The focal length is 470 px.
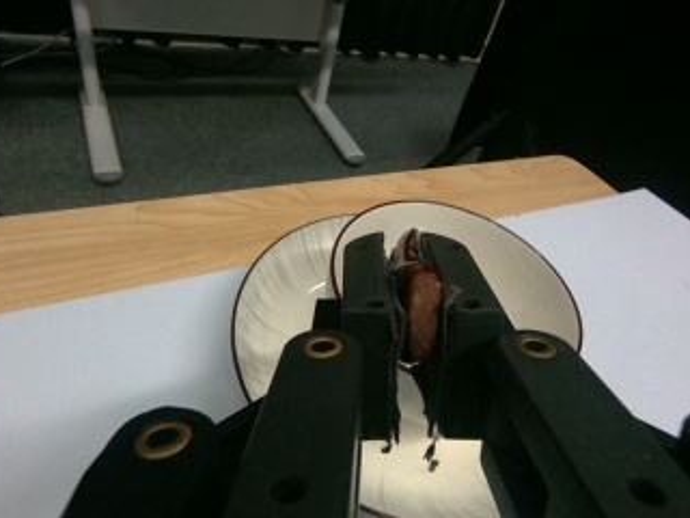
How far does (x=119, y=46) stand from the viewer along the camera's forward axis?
1.811m

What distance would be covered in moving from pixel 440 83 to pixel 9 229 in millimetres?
2261

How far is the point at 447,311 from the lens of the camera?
82mm

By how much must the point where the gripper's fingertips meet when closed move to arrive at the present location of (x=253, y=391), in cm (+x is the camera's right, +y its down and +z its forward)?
(-5.1, 4.7, 8.2)

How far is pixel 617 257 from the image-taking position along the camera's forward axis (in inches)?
14.90

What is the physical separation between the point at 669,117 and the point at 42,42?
6.432ft

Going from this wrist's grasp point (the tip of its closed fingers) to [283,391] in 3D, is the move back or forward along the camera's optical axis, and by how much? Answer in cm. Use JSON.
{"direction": "back", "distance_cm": 5.0}

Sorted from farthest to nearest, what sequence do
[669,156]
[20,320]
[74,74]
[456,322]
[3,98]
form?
[74,74], [3,98], [669,156], [20,320], [456,322]

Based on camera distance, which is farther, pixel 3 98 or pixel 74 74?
pixel 74 74

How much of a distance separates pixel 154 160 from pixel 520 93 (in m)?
1.074

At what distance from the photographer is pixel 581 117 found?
1146mm

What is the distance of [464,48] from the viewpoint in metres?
2.469

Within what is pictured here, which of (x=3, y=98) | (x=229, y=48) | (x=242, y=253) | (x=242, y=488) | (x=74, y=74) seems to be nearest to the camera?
(x=242, y=488)

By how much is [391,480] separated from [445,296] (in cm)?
13.9

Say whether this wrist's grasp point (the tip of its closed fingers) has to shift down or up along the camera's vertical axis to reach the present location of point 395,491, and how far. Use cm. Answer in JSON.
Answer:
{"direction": "down", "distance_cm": 8.7}

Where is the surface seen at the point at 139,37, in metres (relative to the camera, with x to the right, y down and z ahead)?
(-0.786, -0.845, 1.801)

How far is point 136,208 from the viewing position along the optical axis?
32.9cm

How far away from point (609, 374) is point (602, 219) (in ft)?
0.609

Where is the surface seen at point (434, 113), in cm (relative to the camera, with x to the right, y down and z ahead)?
(38.9, -63.1, 201.7)

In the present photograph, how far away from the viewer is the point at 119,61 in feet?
5.683

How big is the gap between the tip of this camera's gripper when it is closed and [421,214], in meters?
0.135

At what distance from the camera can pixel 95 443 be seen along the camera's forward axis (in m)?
0.196

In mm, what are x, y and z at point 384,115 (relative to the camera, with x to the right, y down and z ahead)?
(162, -580, 1888)

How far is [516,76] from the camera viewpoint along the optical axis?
52.37 inches

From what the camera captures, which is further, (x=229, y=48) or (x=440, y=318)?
(x=229, y=48)

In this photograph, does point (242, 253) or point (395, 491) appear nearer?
point (395, 491)

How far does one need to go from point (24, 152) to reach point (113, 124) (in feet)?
0.856
